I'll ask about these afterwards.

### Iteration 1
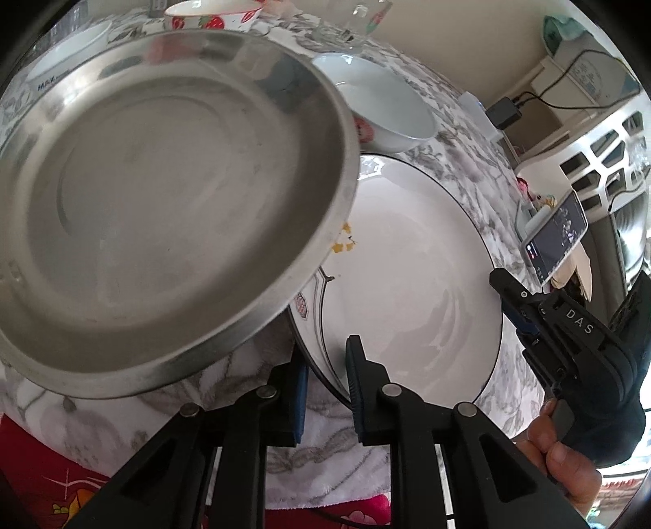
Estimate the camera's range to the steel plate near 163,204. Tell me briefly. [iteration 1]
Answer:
10.1 centimetres.
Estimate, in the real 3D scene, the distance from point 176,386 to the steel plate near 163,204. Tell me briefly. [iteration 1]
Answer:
They're about 9.3 centimetres apart.

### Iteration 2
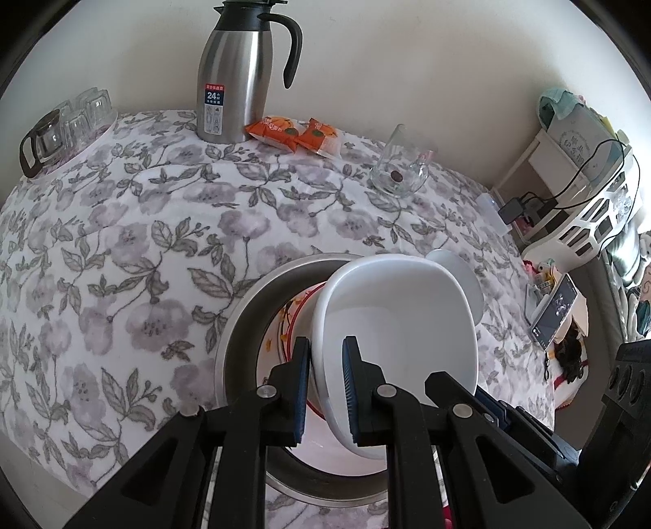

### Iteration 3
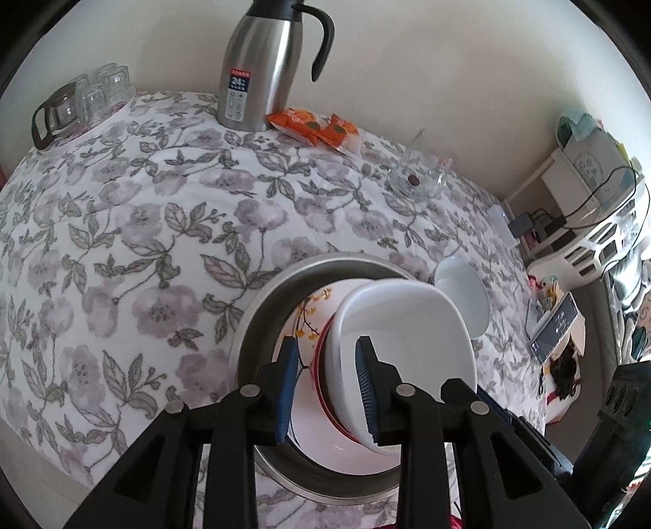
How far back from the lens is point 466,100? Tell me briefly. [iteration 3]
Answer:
Somewhere near 39.5 centimetres.
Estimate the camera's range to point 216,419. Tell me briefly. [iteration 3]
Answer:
Around 6.2 centimetres.

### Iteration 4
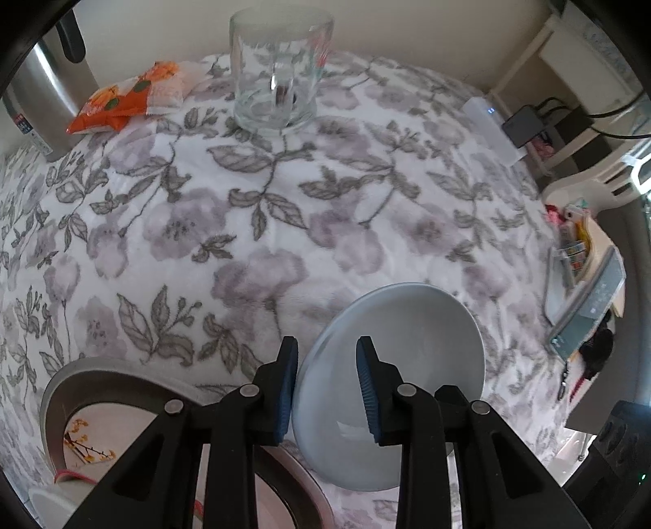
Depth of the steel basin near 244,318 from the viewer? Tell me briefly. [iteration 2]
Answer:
I'd estimate 18.9 centimetres.
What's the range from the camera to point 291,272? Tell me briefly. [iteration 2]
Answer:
I'd say 22.0 centimetres.
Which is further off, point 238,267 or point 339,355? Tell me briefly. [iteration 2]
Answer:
point 238,267
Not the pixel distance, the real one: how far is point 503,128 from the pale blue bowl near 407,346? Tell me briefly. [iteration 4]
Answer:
roughly 34.0 centimetres
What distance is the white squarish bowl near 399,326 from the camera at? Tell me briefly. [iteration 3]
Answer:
Estimated at 19.1 centimetres.
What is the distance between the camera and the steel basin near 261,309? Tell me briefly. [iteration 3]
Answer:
Estimated at 18.9 centimetres.
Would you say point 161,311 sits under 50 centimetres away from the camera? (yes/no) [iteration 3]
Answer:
Yes
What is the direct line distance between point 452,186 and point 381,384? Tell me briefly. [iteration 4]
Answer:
Looks like 22.9 centimetres.
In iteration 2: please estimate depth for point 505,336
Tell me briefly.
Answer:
Approximately 34.8 centimetres.
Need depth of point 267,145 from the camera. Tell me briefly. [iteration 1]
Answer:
That's 13.0 centimetres.
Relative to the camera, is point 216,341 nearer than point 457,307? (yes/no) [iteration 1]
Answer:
Yes
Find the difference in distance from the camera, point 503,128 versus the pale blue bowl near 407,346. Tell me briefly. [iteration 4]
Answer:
By about 9.5 centimetres.
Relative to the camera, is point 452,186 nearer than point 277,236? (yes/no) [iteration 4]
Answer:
No
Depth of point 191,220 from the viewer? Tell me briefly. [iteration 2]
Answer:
Approximately 28.4 centimetres.
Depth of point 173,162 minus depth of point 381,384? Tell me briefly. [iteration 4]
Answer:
Around 9.6 centimetres deeper.
